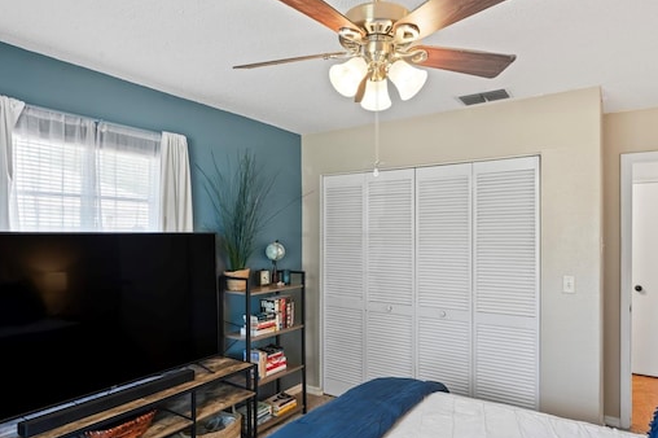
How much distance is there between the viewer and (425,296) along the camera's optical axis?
136 inches

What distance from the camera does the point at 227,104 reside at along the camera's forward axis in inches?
125

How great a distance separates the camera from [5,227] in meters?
2.04

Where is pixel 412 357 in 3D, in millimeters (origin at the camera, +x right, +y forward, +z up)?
(679, 3486, -1123)

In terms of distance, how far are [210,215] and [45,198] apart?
1108 mm

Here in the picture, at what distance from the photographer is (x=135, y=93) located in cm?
270

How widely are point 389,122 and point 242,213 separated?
4.76 feet

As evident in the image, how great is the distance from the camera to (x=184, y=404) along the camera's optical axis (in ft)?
8.33

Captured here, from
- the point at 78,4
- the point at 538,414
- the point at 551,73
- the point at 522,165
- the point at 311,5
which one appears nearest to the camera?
the point at 311,5

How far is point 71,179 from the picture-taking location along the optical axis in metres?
2.34

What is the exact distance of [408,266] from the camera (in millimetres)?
3524

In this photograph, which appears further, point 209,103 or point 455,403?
point 209,103

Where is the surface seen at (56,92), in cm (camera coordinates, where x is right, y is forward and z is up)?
(-146, 231, 68)

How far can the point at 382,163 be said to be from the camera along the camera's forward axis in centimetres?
368

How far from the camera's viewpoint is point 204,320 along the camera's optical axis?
273 cm

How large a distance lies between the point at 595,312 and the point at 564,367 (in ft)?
1.39

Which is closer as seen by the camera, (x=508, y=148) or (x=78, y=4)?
(x=78, y=4)

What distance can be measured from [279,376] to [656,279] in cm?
387

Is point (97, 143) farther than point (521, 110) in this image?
No

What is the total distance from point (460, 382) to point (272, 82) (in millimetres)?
2560

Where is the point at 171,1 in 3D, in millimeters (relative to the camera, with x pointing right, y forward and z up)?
(-639, 1752, 880)

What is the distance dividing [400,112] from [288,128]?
1.06m

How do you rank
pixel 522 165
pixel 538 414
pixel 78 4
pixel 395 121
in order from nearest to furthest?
pixel 78 4, pixel 538 414, pixel 522 165, pixel 395 121
